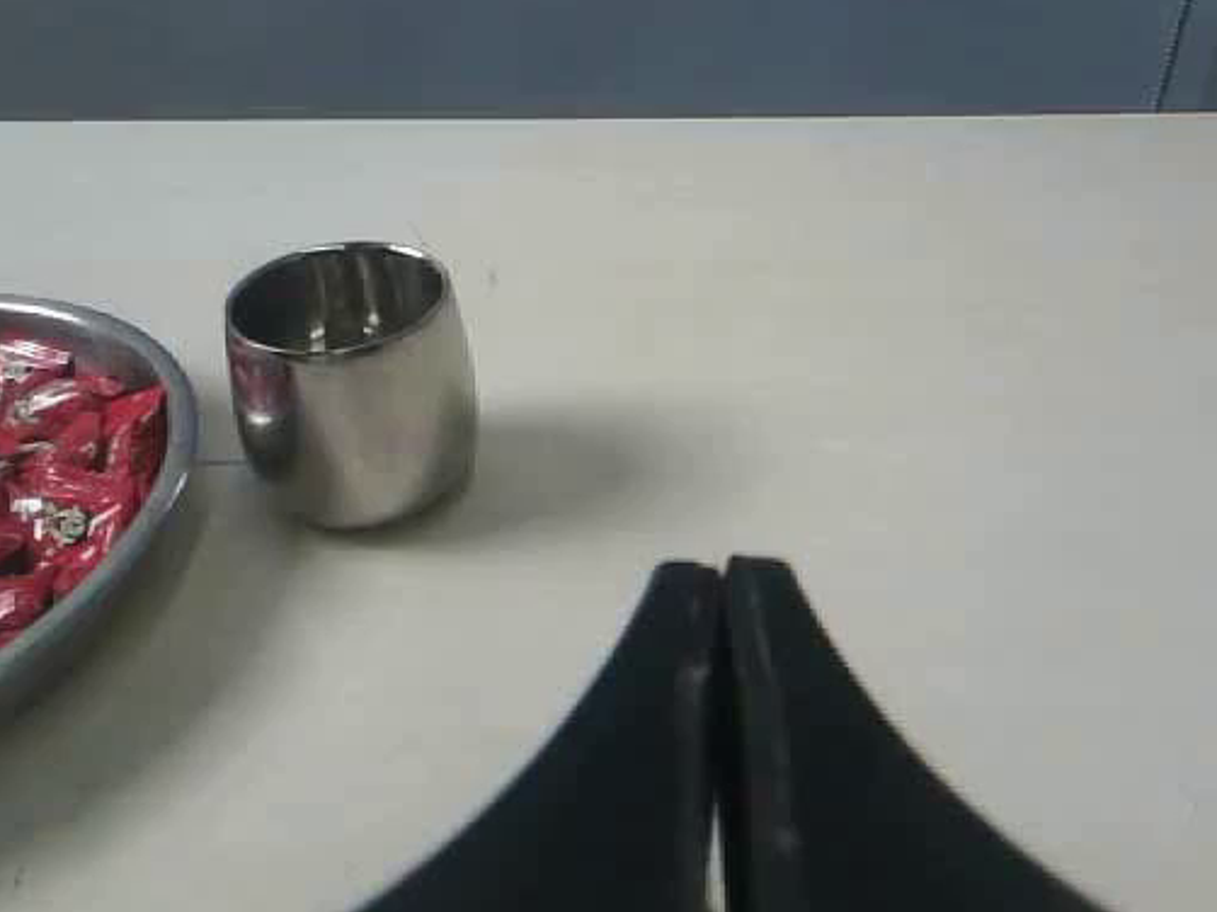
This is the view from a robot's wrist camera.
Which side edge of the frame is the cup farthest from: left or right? Right.
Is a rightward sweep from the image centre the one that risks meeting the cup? No.
